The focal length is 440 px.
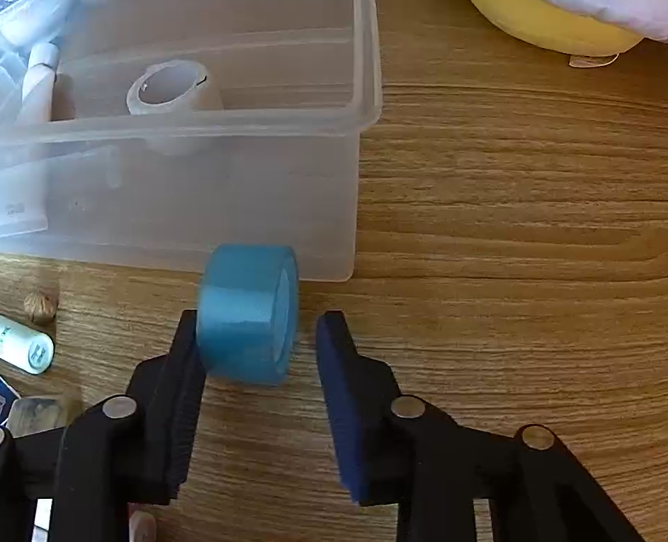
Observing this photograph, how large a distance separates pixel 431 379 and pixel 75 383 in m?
0.115

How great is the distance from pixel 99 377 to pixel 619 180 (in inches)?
8.36

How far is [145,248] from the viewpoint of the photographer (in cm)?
13.3

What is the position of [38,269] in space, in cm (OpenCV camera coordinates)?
(-12.1, 0.3, 15.1)

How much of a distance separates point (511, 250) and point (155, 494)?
0.128 metres

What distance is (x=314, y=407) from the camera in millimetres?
123

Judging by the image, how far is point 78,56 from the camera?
0.223 m

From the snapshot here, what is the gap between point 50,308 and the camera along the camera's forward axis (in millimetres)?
139

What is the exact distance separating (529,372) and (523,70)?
0.488 feet

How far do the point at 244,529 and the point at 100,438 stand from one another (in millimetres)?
61

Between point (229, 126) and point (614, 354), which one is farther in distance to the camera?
point (614, 354)

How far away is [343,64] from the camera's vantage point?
0.195 metres

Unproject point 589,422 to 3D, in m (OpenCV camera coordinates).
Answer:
(0.080, 0.048, 0.112)

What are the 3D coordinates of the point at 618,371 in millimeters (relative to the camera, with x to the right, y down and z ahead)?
(94, 35, 118)

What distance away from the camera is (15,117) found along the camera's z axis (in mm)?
202

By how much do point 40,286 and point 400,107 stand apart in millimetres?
170

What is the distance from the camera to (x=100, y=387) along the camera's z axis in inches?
4.99

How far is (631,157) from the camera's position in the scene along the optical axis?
158mm

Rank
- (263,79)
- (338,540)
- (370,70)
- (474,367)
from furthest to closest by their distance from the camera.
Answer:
(263,79) > (474,367) > (338,540) > (370,70)

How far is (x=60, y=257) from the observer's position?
0.151m

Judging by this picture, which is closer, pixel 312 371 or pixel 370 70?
pixel 370 70

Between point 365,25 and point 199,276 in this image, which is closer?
point 365,25

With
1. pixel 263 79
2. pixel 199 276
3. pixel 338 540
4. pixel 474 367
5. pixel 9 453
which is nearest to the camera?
pixel 9 453
